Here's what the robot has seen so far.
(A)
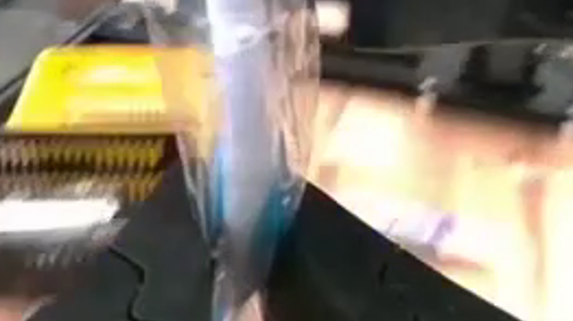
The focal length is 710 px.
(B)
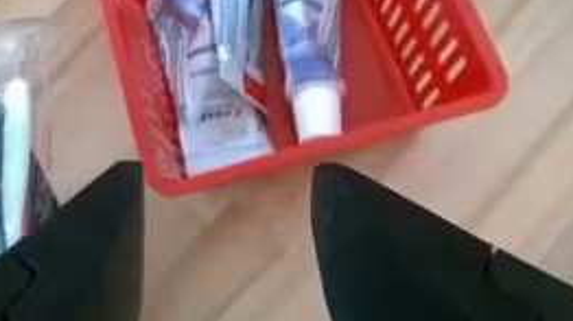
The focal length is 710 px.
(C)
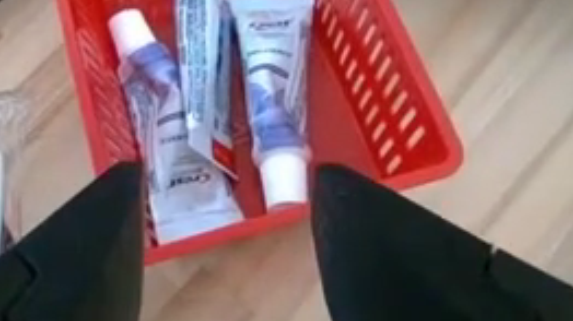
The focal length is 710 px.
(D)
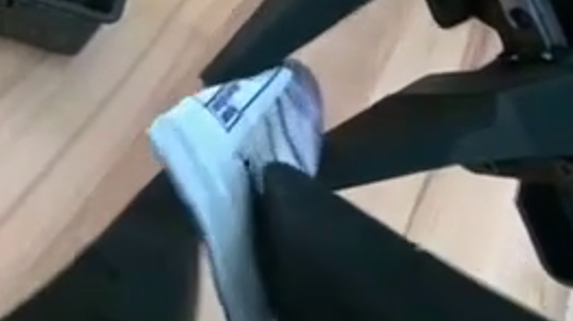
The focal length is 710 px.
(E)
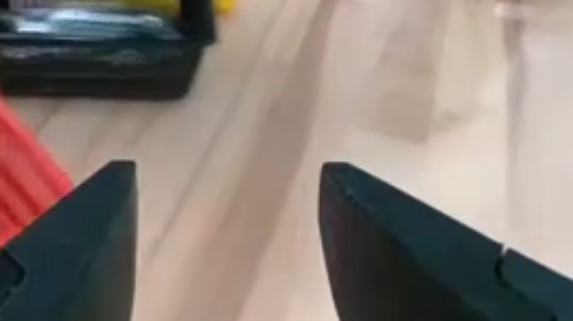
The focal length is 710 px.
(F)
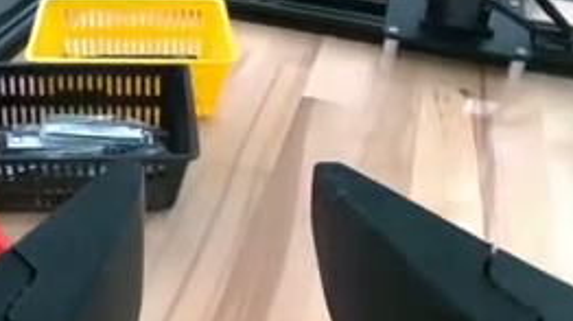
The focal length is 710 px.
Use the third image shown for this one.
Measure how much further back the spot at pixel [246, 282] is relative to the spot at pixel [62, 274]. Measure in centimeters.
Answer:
~20.1 centimeters
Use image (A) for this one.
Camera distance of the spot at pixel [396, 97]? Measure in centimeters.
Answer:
~61.5 centimeters
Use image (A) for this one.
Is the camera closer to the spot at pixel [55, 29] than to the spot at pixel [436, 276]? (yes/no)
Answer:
no
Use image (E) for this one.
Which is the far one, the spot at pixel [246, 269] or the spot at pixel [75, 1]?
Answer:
the spot at pixel [75, 1]
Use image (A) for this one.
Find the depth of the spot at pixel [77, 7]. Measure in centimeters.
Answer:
~281.3 centimeters
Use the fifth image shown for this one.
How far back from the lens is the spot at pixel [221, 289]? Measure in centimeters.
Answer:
~33.6 centimeters
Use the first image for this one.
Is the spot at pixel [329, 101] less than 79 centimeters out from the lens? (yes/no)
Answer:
yes
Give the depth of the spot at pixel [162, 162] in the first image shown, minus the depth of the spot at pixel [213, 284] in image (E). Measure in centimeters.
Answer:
11.7 centimeters
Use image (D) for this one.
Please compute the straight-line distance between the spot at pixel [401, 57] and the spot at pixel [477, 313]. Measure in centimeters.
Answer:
~38.7 centimeters
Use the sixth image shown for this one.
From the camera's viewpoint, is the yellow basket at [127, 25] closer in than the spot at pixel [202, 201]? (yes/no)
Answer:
no
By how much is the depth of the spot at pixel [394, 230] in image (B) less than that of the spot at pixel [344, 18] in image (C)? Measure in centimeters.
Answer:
19.6 centimeters
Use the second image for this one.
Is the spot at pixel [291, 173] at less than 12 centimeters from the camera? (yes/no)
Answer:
no
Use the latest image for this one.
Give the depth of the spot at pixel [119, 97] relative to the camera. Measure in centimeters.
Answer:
~49.5 centimeters
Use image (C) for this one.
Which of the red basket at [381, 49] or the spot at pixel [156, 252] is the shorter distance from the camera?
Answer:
the spot at pixel [156, 252]
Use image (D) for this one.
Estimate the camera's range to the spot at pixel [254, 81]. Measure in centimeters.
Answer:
~12.9 centimeters
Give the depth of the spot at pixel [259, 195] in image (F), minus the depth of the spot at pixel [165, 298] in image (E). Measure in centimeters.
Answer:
15.0 centimeters
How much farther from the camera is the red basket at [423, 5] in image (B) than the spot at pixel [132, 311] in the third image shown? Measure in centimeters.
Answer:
15.6 centimeters
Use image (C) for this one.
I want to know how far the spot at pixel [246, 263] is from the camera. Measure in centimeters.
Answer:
~27.4 centimeters
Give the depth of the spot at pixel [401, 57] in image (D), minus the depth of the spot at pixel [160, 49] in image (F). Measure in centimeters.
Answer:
-15.1 centimeters
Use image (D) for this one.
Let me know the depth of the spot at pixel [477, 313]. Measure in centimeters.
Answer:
~6.7 centimeters
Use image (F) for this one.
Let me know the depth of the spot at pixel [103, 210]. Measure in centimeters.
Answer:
~8.7 centimeters
